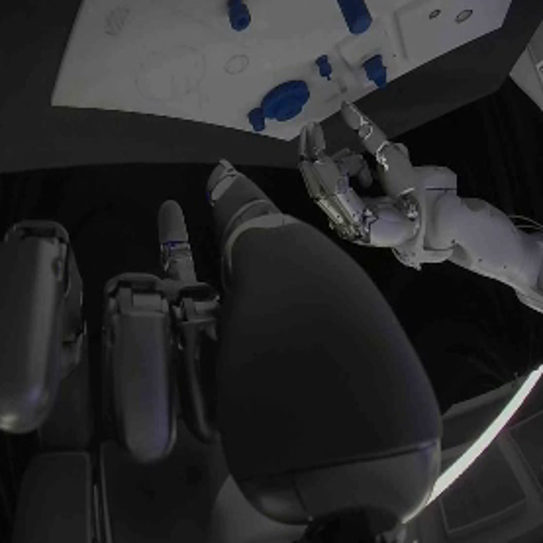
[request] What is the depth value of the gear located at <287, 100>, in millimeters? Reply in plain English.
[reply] From the lens, the gear located at <287, 100> is about 284 millimeters away.
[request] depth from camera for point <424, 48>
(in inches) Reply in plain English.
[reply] The z-distance from the camera to point <424, 48> is 10.3 inches.
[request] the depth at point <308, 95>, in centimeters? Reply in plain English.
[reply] The range from the camera to point <308, 95> is 29.7 centimeters.
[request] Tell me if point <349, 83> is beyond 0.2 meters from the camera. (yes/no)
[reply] yes
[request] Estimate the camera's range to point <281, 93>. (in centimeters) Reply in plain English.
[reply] From the viewpoint of this photo, point <281, 93> is 27.4 centimeters away.
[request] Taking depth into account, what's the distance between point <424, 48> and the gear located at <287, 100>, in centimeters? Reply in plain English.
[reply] Measured point to point, point <424, 48> and the gear located at <287, 100> are 19.5 centimeters apart.
